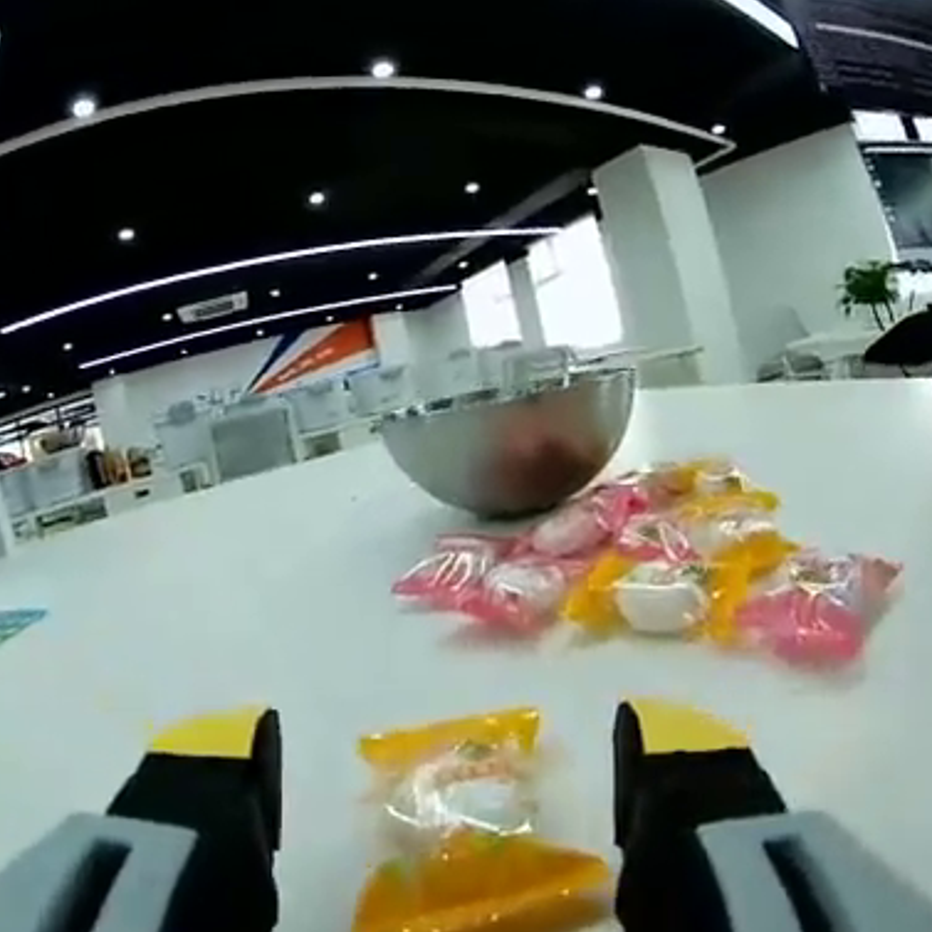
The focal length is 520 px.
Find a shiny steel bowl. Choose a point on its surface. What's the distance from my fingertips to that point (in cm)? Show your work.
Where the fingertips would meet: pixel (438, 663), depth ≈ 12.4 cm
Shiny steel bowl: pixel (498, 453), depth ≈ 31.3 cm
Ahead = object depth - fingertip depth = 31.3 - 12.4 = 18.9 cm
Right of the fingertips ≈ 3.2 cm
Down from the fingertips ≈ -5.6 cm
Distance = sqrt(ahead^2 + right^2 + down^2) = sqrt(18.9^2 + 3.2^2 + (-5.6)^2) = 20.0 cm
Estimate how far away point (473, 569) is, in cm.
25.7
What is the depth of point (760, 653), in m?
0.147
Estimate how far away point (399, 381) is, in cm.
260.6
